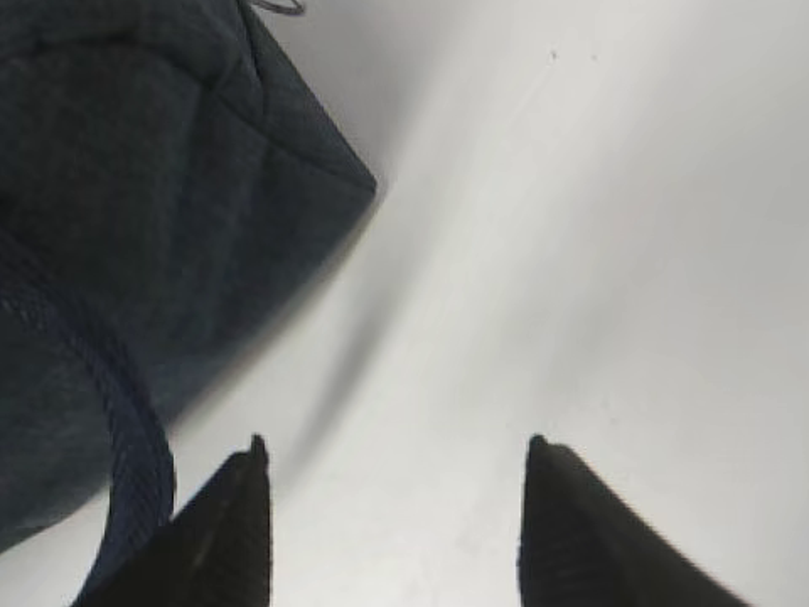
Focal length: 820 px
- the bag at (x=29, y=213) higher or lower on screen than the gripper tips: higher
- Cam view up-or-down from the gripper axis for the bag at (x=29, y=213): up
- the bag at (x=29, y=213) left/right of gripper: left
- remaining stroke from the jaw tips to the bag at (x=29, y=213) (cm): 5.2
